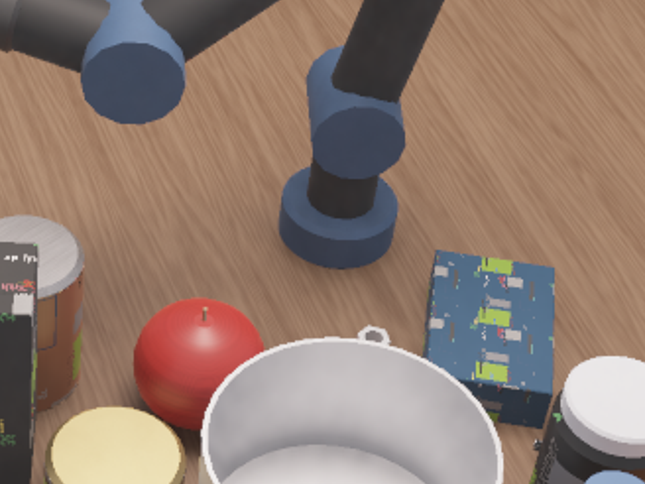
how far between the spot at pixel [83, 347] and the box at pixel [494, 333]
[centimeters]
Roughly 26.8 cm
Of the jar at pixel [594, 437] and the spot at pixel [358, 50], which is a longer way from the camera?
The spot at pixel [358, 50]
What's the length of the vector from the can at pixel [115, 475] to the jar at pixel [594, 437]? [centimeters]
Roughly 28.0 cm
